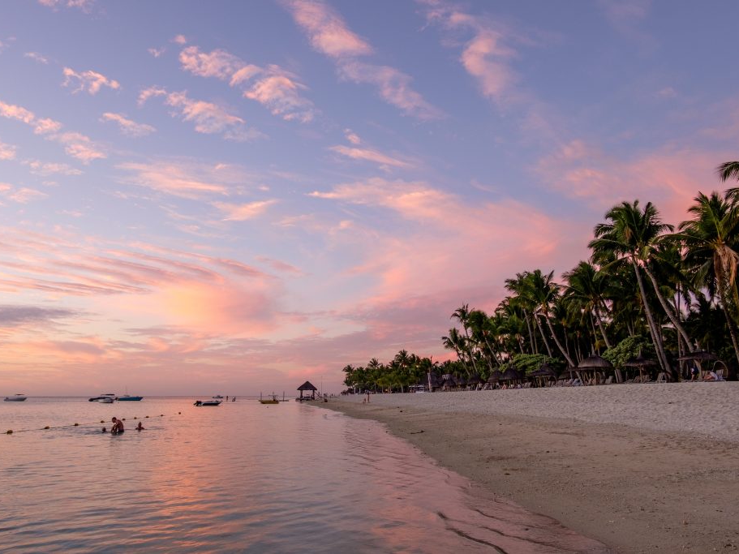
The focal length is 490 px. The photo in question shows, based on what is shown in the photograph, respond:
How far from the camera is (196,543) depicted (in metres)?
9.57

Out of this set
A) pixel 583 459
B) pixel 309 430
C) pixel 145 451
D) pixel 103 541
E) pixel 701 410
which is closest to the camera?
pixel 103 541

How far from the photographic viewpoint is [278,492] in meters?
14.5

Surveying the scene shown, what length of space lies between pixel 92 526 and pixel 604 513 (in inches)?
444

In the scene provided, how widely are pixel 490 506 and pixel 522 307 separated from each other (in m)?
63.6

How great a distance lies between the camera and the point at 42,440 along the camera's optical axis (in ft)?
115

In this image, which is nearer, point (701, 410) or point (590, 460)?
point (590, 460)

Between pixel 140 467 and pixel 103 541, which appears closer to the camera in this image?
pixel 103 541

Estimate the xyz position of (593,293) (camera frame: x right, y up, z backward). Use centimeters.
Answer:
(2599, -190, -5690)

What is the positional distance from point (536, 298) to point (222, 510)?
194 ft

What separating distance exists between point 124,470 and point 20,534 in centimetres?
986

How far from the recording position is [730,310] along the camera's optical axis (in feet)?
136

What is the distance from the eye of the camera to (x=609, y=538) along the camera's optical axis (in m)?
8.64

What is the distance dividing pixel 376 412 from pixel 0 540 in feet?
176

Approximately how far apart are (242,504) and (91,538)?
3801mm

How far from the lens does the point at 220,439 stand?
33.9m

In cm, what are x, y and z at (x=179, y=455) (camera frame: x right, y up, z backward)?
(-976, -918, -2508)

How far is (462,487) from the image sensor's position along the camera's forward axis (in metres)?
13.9

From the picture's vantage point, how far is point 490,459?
58.3 feet

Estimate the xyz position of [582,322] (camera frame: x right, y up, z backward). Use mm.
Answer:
(29507, -6304, -67797)

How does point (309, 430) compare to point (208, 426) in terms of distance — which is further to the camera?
point (208, 426)

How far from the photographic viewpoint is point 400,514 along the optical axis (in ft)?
36.8

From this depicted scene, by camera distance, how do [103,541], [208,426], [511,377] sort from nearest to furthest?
[103,541], [208,426], [511,377]
